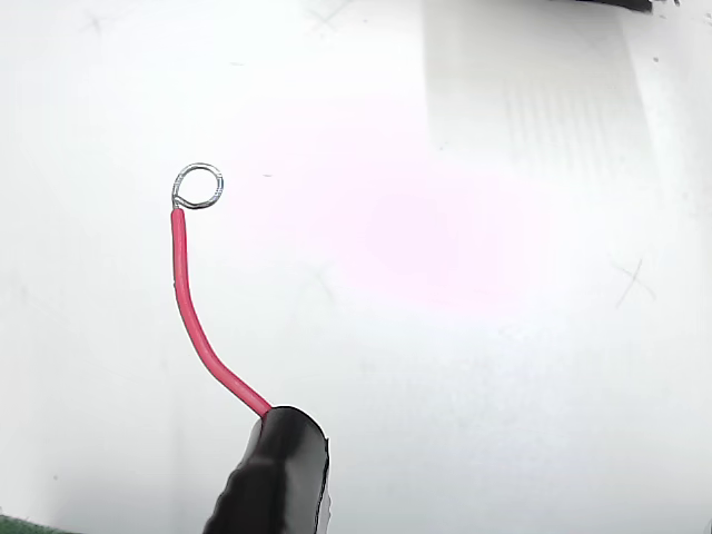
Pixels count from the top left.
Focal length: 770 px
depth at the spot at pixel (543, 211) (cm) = 20
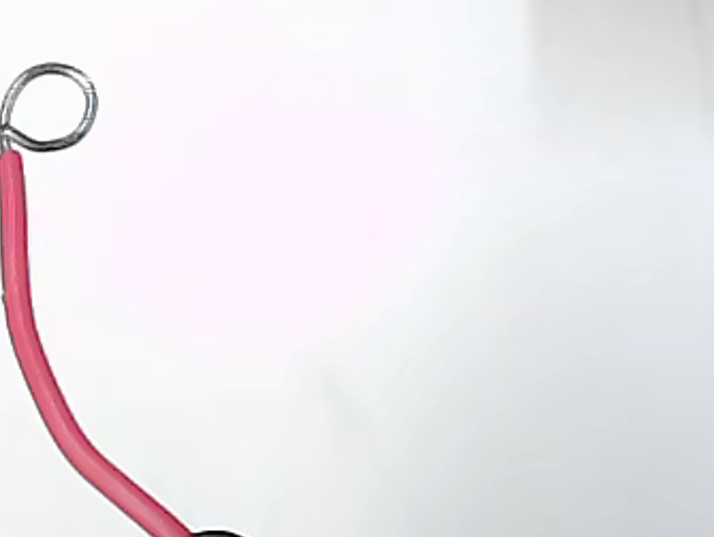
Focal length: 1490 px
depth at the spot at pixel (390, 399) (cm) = 25
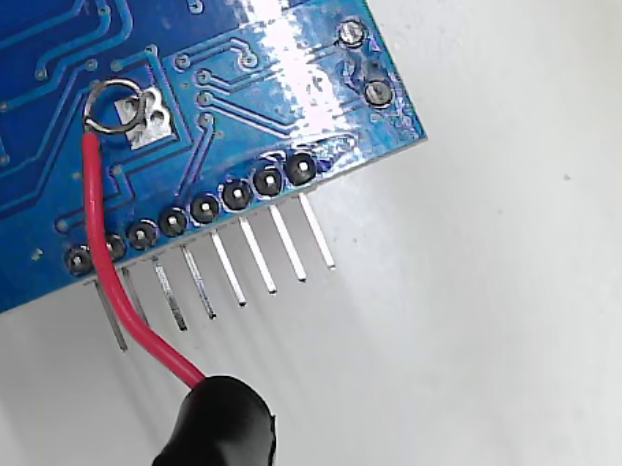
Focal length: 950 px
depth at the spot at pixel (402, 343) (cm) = 23
